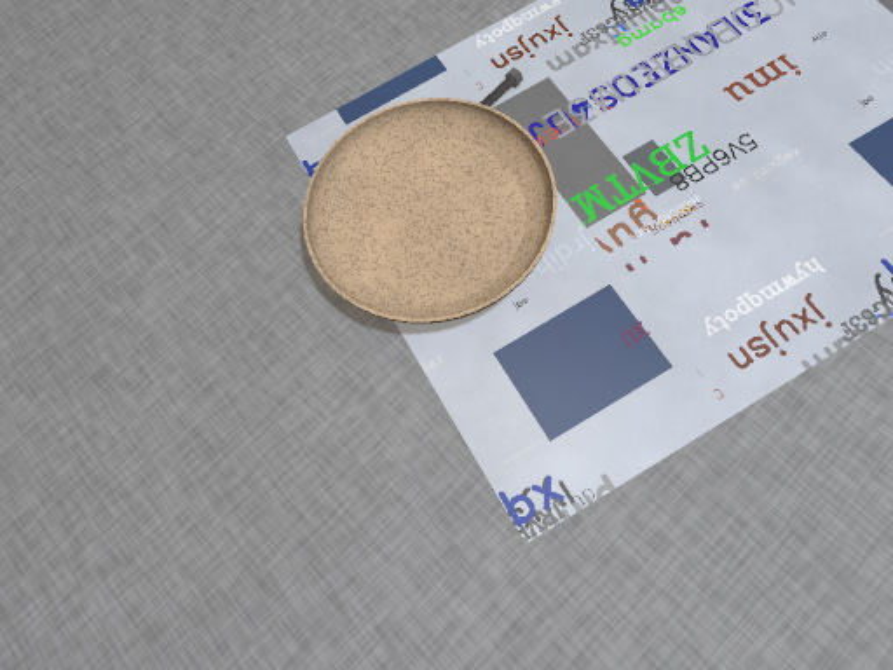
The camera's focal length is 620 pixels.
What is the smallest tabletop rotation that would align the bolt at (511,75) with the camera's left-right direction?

~45 deg

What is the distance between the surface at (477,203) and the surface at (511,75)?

~7.2 cm

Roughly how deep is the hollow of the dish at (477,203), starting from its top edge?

~1.4 cm

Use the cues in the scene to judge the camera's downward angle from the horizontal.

~69 deg

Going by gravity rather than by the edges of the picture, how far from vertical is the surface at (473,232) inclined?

~90 deg

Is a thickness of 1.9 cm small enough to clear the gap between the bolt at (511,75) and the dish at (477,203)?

nope

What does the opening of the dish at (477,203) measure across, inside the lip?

~11.1 cm

